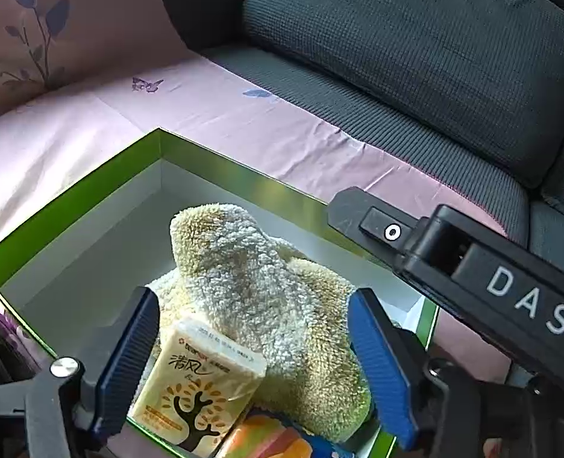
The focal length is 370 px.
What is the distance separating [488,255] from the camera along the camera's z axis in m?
0.07

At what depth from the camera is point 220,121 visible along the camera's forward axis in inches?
18.24

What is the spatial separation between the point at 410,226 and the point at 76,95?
0.50 m

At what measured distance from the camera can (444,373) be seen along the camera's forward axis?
75 mm

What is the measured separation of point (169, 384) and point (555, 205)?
0.69 meters

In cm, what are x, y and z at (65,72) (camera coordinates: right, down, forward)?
(-32.7, -23.3, 45.3)

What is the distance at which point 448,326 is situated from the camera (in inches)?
12.06

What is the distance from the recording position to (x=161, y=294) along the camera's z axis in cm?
24.1

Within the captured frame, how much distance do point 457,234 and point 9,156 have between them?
449mm

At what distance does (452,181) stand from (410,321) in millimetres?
290

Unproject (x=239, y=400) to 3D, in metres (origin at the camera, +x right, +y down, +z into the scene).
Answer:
(-0.020, 0.088, 0.174)

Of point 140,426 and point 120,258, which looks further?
point 120,258

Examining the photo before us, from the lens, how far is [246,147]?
0.43m

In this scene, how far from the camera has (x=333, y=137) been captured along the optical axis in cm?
49.1

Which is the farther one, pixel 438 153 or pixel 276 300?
pixel 438 153

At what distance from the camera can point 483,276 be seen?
71 mm

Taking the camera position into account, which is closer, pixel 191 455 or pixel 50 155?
pixel 191 455
